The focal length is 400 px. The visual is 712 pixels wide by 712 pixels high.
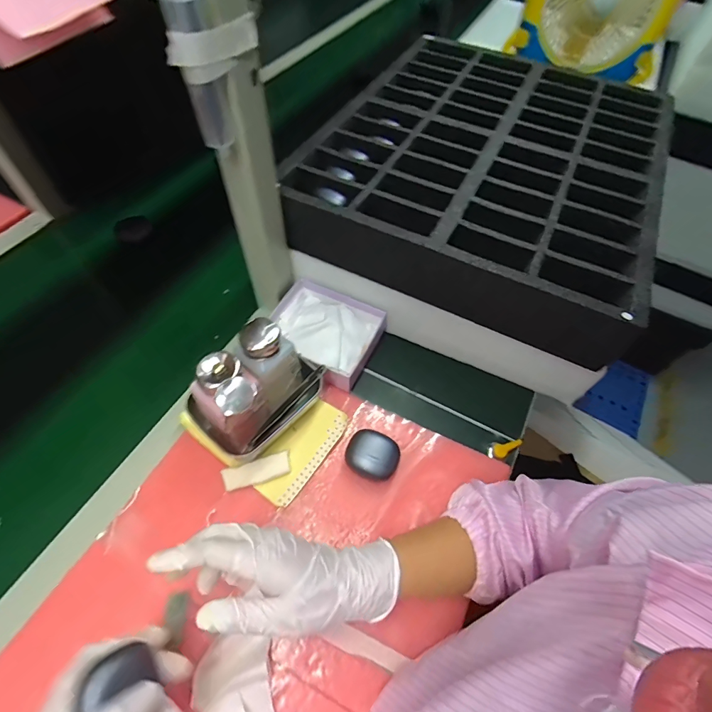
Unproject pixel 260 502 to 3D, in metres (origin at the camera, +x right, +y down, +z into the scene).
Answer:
(-0.101, 0.155, 0.426)

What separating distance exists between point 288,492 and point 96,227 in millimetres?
627

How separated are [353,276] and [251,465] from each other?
257mm

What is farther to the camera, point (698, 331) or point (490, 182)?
point (698, 331)

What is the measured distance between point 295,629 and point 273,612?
19 millimetres

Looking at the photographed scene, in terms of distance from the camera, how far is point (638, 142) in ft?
1.77

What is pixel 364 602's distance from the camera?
0.30m

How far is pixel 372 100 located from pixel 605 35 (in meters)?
0.45

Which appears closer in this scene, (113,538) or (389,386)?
(113,538)

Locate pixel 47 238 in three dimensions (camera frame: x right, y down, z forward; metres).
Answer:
(-0.527, -0.201, 0.687)

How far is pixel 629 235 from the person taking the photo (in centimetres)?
45.3

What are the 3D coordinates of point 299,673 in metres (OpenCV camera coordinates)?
(-0.049, 0.276, 0.349)

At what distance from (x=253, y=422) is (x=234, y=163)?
256 millimetres

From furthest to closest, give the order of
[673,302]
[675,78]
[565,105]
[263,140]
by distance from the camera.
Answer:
[673,302], [675,78], [565,105], [263,140]

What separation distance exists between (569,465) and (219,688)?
57.7 cm

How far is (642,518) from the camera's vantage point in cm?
23.9

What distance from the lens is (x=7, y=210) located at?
0.67 meters

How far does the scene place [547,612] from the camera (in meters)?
0.24

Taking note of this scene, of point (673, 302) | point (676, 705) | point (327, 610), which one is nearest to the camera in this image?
point (676, 705)

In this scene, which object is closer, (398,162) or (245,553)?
(245,553)

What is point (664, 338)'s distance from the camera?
4.137 ft

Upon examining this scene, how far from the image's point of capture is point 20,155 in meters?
0.59

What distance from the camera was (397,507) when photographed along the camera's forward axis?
16.63 inches
